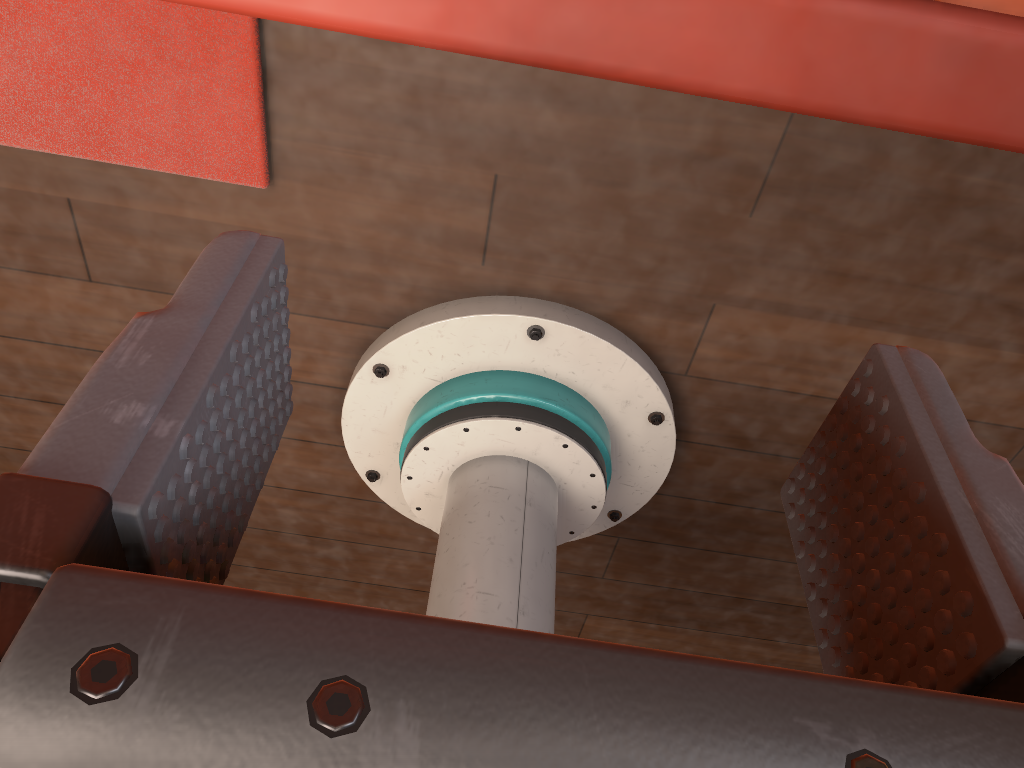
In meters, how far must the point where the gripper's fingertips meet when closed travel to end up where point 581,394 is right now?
1.033

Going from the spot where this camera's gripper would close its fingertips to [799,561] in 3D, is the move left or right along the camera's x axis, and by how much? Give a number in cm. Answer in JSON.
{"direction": "right", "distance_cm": 4.1}

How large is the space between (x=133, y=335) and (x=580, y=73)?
0.101 metres

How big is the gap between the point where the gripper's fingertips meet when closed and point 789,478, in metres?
0.048

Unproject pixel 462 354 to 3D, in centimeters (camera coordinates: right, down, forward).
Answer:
(-7.2, -4.3, 112.2)

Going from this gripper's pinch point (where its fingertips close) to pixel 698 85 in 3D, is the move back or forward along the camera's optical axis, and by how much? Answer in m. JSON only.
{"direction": "forward", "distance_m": 0.021}

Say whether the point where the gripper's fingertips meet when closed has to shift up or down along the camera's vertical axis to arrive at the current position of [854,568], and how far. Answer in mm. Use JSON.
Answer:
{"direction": "down", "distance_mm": 28}

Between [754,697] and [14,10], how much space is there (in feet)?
3.546

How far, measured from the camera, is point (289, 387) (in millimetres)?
133

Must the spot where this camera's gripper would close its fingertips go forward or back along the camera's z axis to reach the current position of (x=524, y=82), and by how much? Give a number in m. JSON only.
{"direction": "forward", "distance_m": 0.765}

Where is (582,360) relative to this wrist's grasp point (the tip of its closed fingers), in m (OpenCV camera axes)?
(0.094, -0.033, 0.984)

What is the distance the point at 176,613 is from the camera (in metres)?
0.063

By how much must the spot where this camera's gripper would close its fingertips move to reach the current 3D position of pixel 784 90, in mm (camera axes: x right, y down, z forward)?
(45, -57, 20)

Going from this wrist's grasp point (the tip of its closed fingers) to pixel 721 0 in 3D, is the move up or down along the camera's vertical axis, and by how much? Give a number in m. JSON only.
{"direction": "up", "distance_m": 0.069}

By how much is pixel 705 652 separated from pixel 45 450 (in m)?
1.816

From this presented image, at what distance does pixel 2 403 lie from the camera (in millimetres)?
1327

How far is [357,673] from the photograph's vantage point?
62mm

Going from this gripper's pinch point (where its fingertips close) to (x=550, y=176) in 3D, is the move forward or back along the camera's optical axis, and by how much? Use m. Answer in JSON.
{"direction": "forward", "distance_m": 0.843}

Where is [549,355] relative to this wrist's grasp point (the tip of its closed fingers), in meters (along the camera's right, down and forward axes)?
(0.046, -0.040, 0.981)

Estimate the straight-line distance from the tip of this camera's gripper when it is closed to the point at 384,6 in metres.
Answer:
0.079
